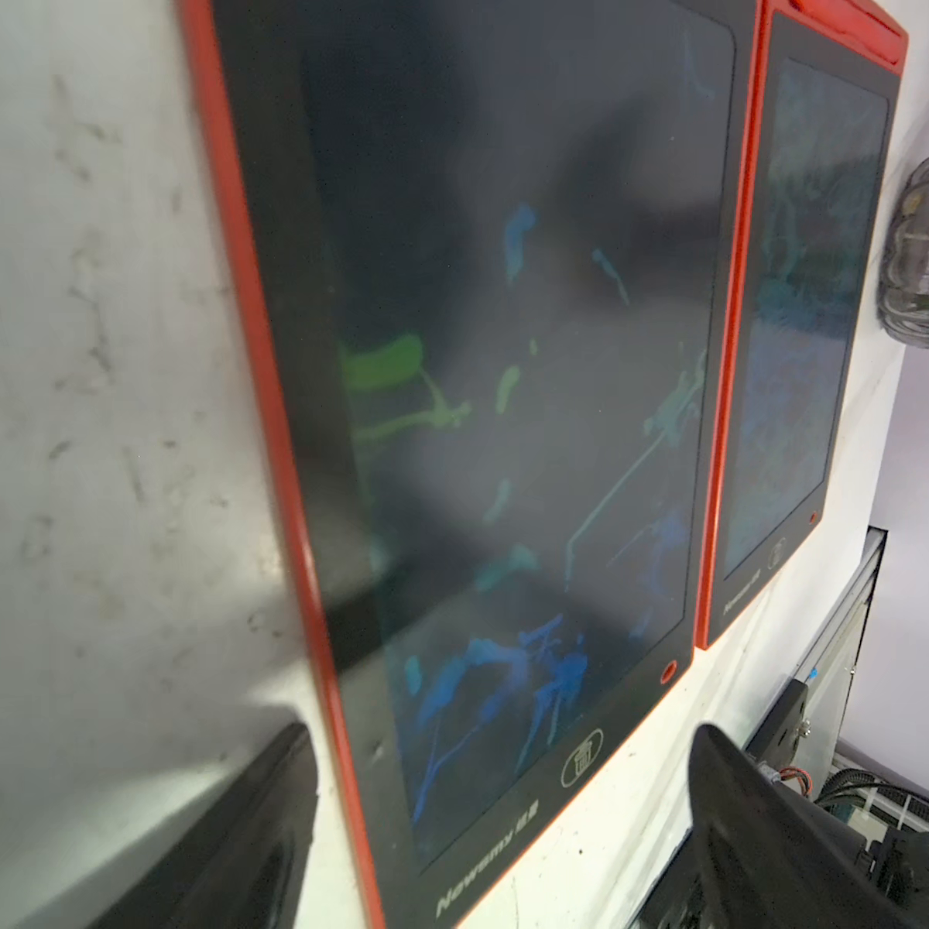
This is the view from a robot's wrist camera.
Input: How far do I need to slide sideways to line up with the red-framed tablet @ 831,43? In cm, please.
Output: right 11.0 centimetres
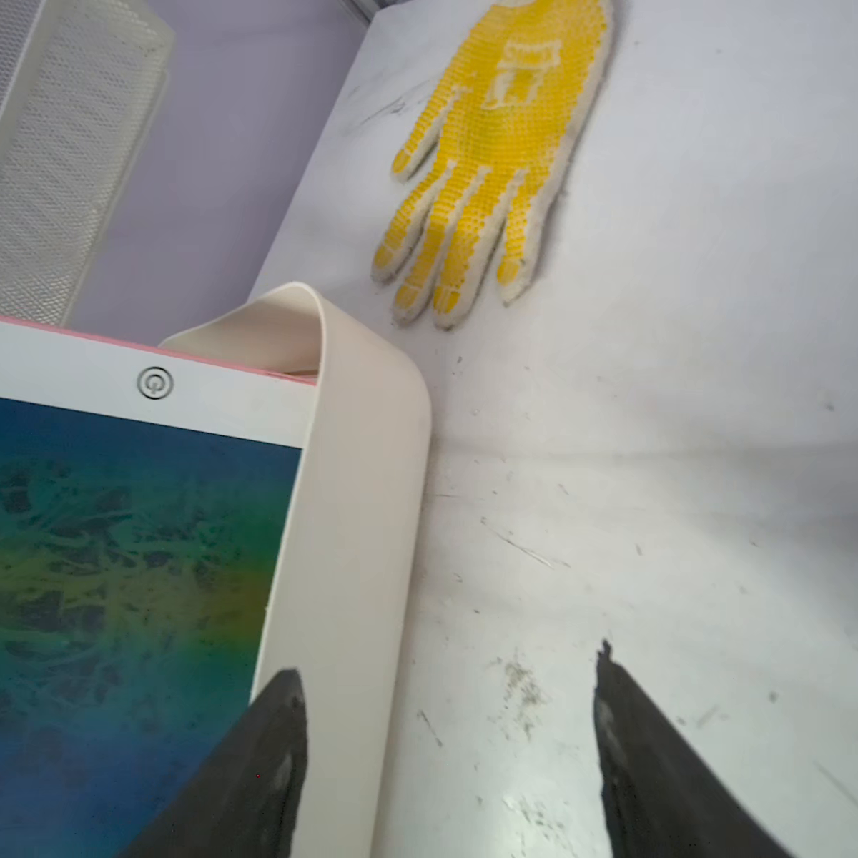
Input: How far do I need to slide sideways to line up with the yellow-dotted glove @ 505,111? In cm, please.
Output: right 3.2 centimetres
